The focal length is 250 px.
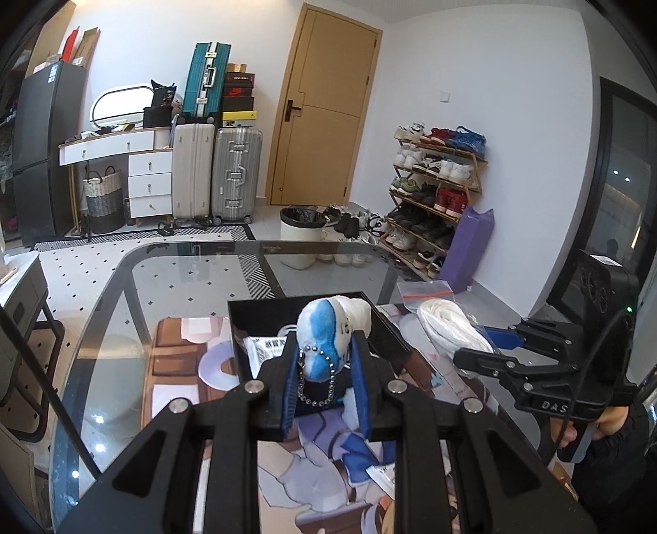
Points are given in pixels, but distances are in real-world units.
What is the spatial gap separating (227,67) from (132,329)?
193.9cm

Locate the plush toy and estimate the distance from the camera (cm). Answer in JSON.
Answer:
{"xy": [326, 341], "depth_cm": 10.1}

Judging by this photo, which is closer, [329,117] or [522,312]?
[522,312]

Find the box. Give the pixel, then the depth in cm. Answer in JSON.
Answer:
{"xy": [263, 311], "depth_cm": 28.6}

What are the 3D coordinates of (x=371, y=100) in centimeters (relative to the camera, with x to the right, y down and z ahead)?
(46.1, -179.8, 214.7)

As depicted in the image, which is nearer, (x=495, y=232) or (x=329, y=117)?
(x=495, y=232)

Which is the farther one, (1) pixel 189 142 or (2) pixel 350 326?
(1) pixel 189 142

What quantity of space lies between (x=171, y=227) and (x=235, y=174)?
0.61 metres

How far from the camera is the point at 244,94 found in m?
1.46

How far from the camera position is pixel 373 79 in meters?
2.05

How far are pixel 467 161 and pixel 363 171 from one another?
134.1cm

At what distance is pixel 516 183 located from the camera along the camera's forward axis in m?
1.14

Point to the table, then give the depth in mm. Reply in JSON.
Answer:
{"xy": [184, 263], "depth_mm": 455}

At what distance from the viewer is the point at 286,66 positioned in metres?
1.67

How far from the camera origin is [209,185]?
158.9 cm

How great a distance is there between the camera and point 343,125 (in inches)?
88.34

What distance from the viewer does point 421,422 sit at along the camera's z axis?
61 millimetres

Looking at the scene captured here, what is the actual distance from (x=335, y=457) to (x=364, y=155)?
2.66 meters

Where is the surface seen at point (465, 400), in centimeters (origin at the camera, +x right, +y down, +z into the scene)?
(4.5, 4.2, 6.7)

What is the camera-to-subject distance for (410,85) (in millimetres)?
1700
